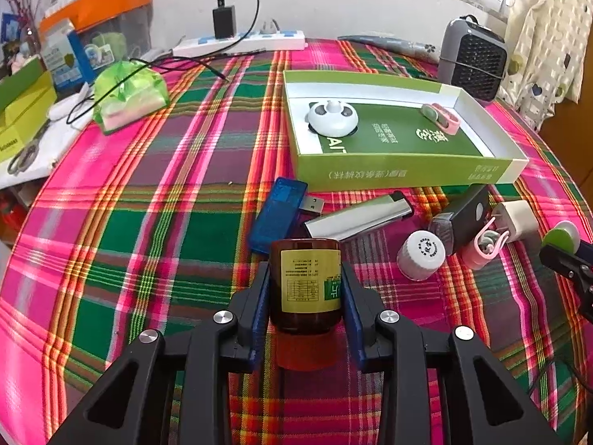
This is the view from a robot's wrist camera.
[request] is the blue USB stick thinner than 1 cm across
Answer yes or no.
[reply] no
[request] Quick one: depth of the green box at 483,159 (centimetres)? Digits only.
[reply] 17
